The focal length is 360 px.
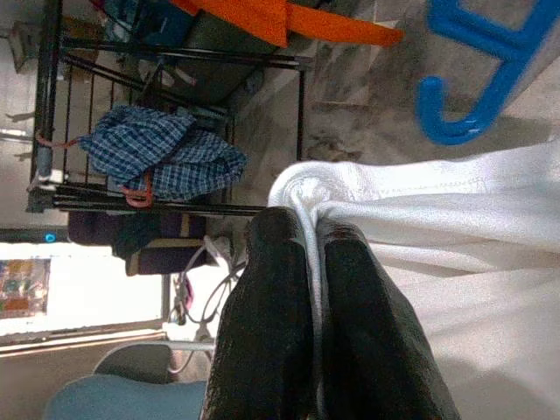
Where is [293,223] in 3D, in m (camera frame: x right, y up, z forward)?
(0.003, -0.003, 0.080)

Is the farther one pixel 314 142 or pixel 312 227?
pixel 314 142

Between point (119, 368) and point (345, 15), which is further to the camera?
point (345, 15)

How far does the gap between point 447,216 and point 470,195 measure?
0.015m

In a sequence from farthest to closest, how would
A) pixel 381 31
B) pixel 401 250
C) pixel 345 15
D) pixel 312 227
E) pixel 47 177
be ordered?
pixel 345 15 → pixel 381 31 → pixel 47 177 → pixel 401 250 → pixel 312 227

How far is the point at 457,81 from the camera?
2.497 ft

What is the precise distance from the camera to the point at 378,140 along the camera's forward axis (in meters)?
0.939

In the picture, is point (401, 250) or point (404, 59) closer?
point (401, 250)

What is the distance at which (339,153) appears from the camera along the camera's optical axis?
1076mm

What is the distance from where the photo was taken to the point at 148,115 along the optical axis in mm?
735

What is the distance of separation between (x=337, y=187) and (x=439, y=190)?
0.037m

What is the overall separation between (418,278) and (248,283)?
0.224ft

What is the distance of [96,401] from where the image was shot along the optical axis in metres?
0.654

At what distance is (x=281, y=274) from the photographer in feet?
0.211

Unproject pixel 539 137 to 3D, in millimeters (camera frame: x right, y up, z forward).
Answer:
(457, 127, 620)

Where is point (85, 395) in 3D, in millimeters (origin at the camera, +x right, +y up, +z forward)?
(-368, -349, 657)

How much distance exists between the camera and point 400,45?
2.944ft

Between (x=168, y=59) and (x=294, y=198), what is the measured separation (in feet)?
4.556

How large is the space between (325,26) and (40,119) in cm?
60.2

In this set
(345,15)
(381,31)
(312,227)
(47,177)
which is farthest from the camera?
(345,15)

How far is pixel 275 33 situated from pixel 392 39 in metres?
0.358

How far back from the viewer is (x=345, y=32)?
0.802m

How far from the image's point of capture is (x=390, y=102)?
35.93 inches
